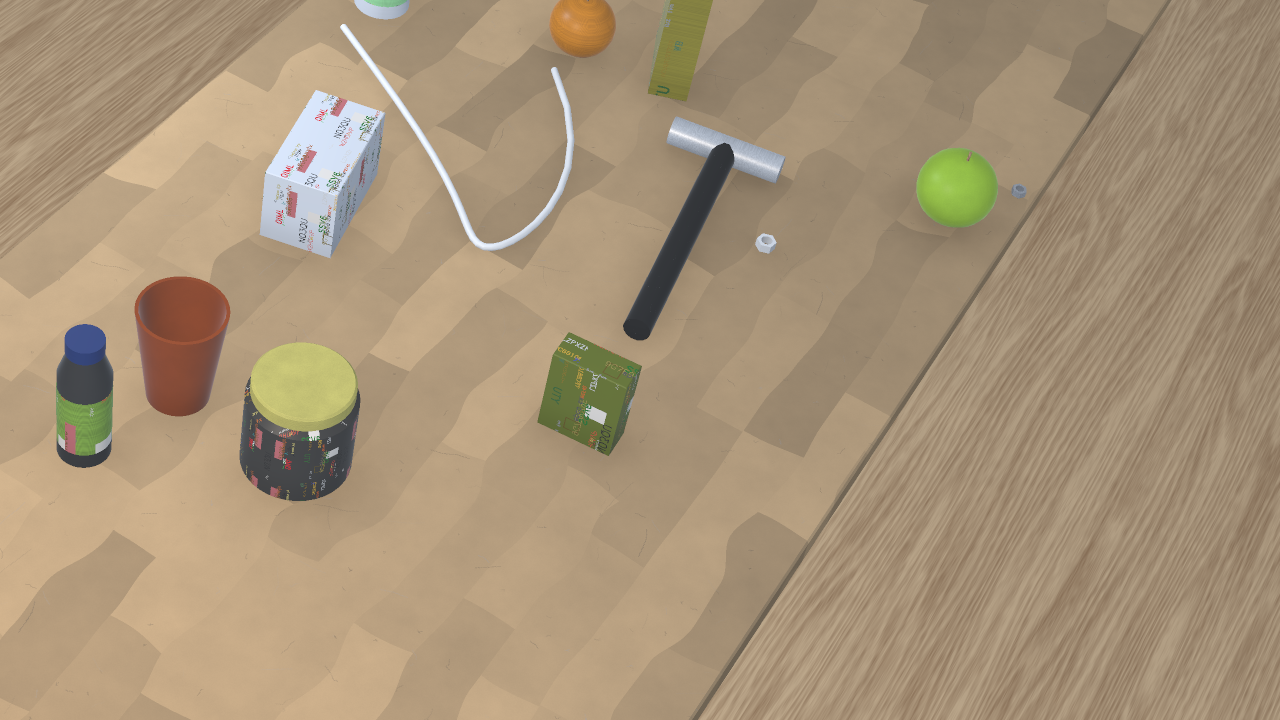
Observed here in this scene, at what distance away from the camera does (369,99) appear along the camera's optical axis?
83.47 inches

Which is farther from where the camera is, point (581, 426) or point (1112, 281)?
point (1112, 281)

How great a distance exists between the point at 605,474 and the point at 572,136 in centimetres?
40.4

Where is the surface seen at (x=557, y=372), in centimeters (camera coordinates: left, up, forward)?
(6.7, -1.0, 183.8)

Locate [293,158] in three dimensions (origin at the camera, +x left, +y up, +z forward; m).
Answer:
(0.295, 0.172, 1.938)

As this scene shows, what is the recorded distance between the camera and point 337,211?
1.936 meters

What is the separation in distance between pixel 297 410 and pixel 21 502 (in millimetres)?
225

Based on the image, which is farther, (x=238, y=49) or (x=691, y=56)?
(x=238, y=49)

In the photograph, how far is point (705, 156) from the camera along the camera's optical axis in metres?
2.142

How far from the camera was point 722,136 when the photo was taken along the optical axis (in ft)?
7.009

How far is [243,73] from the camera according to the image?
2112 mm

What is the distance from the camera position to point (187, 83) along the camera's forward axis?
2.992 metres

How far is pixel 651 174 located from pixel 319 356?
1.564 feet

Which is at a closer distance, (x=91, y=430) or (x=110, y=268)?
(x=91, y=430)

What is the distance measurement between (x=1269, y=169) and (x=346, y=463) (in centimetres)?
192.6

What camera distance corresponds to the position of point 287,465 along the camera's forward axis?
1.747 m

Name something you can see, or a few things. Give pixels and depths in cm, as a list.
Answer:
- hammer [695, 211]: 206.1 cm

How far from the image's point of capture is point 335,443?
174.4 cm
